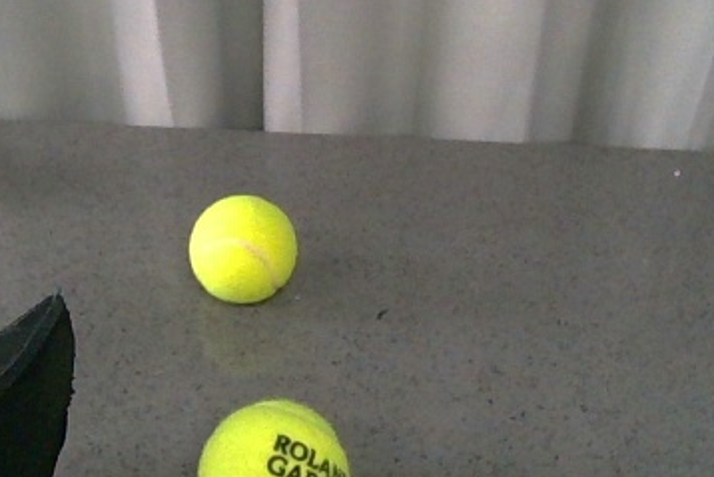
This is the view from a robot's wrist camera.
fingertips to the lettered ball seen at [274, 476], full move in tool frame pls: 29 millimeters left; 205 millimeters down; 133 millimeters forward
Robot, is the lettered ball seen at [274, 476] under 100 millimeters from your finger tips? no
